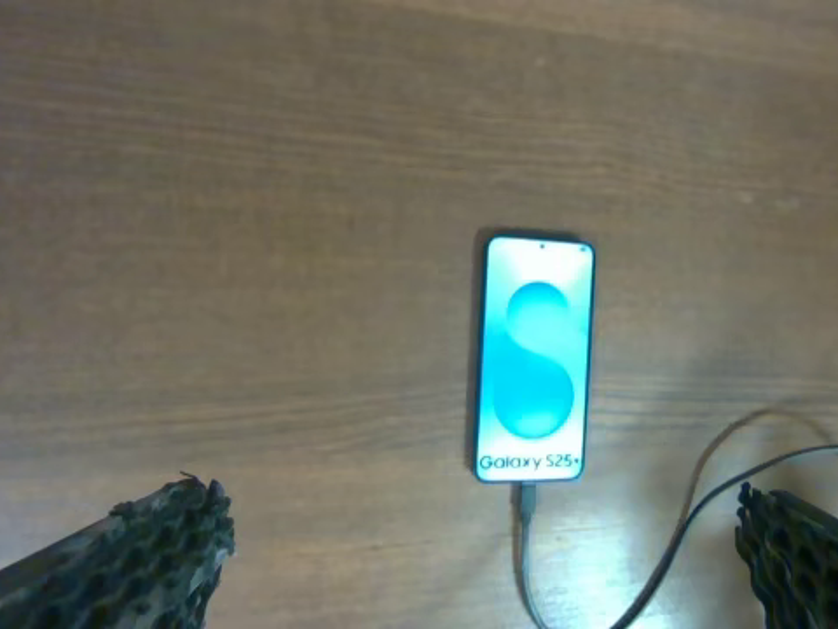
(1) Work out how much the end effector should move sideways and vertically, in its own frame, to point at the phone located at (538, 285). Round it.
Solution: Right: 0.03 m and down: 0.07 m
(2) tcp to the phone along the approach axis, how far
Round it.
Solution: 0.27 m
